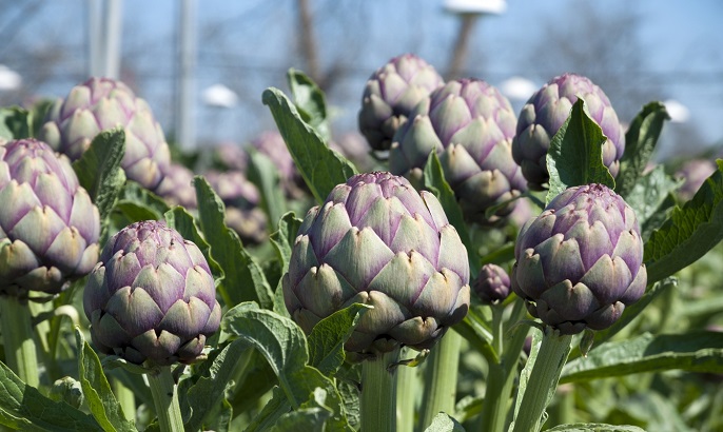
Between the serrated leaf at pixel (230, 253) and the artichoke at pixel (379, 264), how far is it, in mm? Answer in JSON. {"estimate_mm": 209}
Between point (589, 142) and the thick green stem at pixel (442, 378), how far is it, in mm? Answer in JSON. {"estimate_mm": 204}
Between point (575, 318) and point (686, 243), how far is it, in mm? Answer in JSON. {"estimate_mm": 144}
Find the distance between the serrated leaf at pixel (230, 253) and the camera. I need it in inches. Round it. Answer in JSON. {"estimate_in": 38}
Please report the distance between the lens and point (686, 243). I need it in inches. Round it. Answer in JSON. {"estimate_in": 36}
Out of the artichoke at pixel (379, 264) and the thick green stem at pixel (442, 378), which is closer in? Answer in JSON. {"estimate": "artichoke"}
